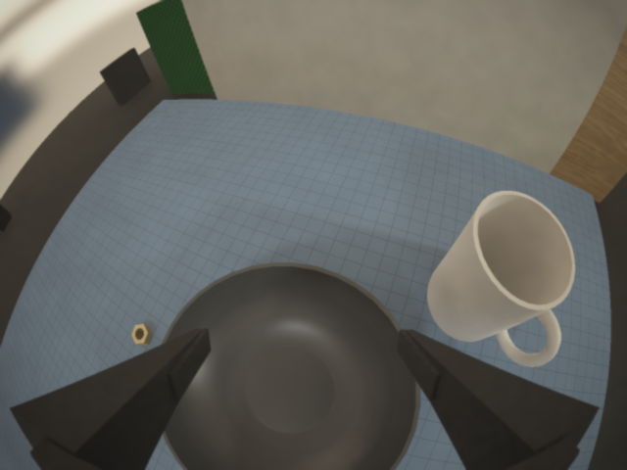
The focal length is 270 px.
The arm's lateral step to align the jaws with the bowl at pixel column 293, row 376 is 0.9 centimetres to the left.
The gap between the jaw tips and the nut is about 21.8 centimetres.
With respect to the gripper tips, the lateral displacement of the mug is 18.0 centimetres to the right.
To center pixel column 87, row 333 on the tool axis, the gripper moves 26.0 centimetres to the left and 8.6 centimetres down.
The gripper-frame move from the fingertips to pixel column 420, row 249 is 11.1 centimetres to the right, 1.5 centimetres up and 14.2 centimetres forward.
